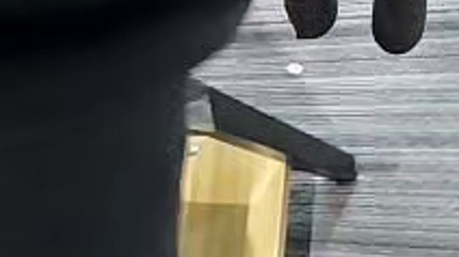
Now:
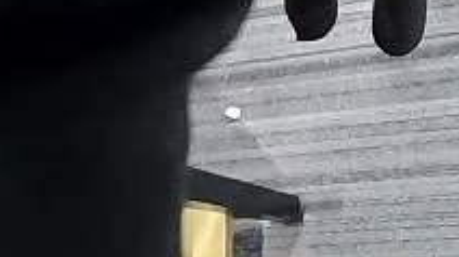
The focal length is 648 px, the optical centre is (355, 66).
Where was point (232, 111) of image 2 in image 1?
[294, 67]
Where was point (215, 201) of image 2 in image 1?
[278, 148]
